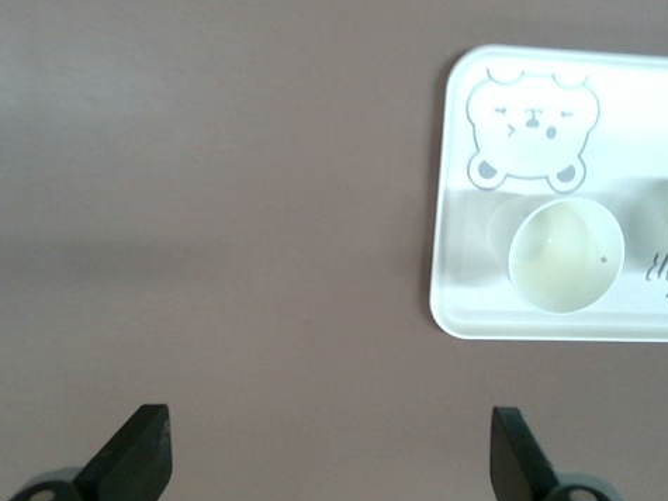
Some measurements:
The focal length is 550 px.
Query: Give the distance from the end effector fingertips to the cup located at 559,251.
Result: About 31.3 cm
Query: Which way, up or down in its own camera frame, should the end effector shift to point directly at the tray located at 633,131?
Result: Up
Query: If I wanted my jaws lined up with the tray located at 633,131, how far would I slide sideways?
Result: Right by 21.6 cm
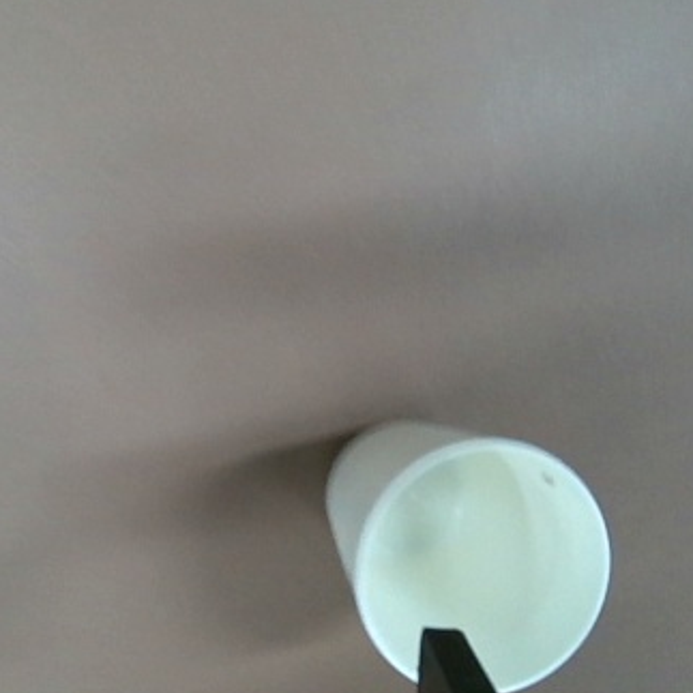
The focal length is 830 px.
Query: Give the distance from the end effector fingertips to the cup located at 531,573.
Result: About 14.7 cm
